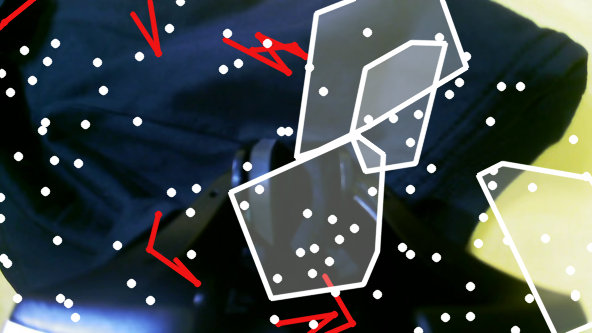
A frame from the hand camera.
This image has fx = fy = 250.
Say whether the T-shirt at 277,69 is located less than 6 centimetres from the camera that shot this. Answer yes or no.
no
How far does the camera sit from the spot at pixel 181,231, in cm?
6.6 centimetres
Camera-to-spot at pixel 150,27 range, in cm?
13.6 centimetres
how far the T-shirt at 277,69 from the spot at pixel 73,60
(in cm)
12.4 centimetres
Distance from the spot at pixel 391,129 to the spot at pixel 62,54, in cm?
18.7 centimetres
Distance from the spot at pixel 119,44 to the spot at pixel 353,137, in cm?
13.7 centimetres
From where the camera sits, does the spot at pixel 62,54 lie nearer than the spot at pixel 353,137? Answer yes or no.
no
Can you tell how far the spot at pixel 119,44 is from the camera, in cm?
13.9 centimetres
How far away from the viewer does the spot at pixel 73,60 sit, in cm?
14.2 centimetres
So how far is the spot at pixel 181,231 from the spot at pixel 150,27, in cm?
12.6 centimetres
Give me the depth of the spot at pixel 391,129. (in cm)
11.2 centimetres
